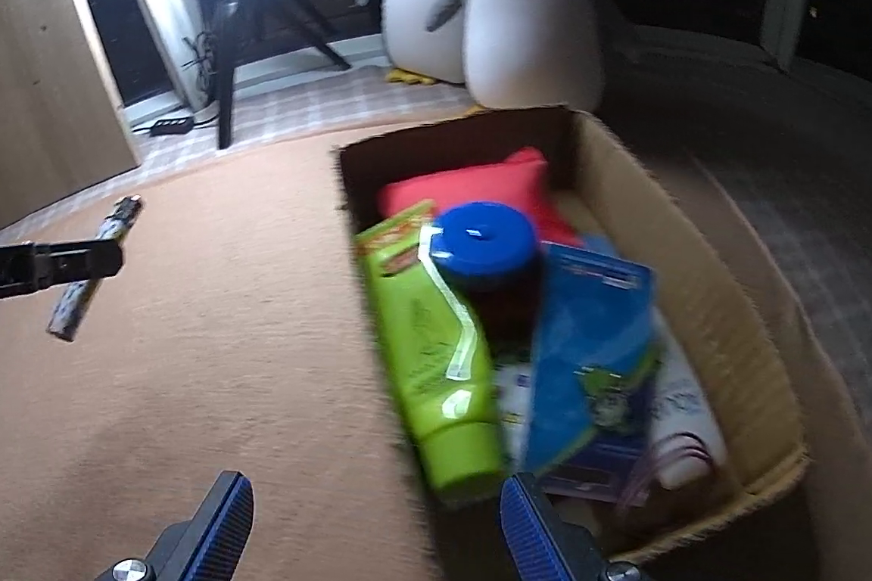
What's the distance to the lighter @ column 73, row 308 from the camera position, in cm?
18.7cm
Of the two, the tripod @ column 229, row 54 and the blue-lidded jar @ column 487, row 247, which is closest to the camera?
the blue-lidded jar
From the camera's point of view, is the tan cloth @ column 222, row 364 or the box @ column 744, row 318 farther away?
the tan cloth
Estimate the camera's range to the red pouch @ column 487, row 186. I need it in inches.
9.0in
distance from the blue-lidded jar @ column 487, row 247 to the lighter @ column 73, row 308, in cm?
19.1cm
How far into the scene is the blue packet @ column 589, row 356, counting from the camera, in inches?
7.1in
